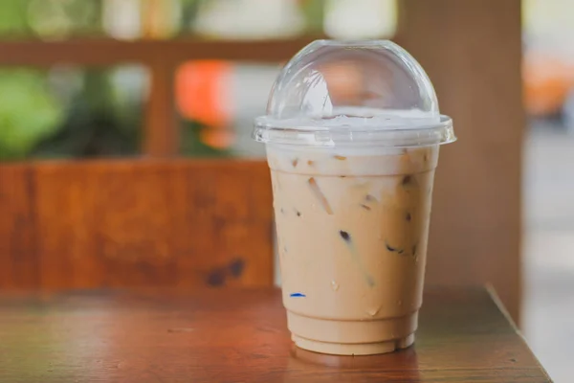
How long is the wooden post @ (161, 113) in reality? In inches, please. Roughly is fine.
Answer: 3
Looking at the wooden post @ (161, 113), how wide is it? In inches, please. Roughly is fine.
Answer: 1
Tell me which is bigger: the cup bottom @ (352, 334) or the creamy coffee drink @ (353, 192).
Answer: creamy coffee drink
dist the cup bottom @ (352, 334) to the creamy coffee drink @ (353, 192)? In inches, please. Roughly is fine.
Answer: 3
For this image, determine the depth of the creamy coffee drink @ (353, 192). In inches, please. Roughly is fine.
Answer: 27
